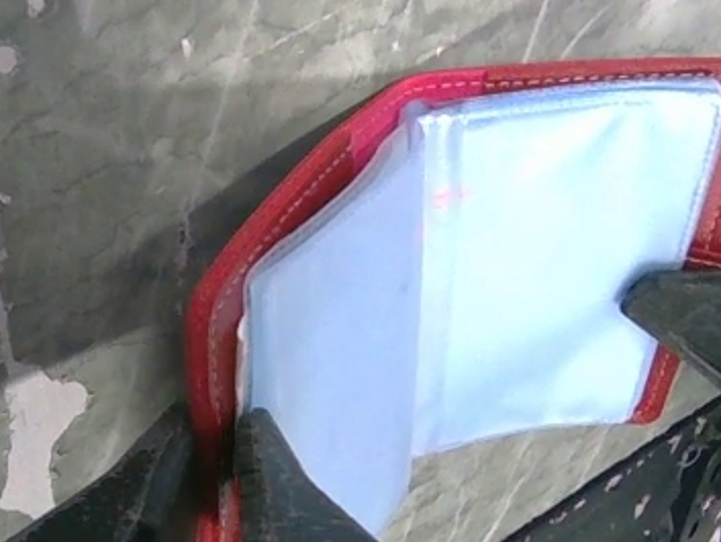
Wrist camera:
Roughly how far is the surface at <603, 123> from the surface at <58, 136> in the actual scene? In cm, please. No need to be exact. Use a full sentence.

Measured point to point, the surface at <603, 123> and the surface at <58, 136> are 11 cm apart.

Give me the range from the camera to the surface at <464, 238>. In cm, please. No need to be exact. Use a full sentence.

The range from the camera to the surface at <464, 238> is 19 cm.

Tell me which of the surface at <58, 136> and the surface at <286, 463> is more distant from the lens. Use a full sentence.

Measured from the camera, the farther of the surface at <58, 136> and the surface at <286, 463> is the surface at <58, 136>.

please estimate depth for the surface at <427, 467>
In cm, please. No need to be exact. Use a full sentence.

Relative to the camera, the surface at <427, 467> sits at a depth of 25 cm.

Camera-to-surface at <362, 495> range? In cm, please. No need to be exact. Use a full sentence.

The distance from the camera to the surface at <362, 495> is 19 cm.

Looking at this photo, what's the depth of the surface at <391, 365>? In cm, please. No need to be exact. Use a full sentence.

The distance from the camera to the surface at <391, 365> is 19 cm.

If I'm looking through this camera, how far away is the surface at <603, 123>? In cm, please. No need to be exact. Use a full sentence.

The surface at <603, 123> is at a depth of 19 cm.

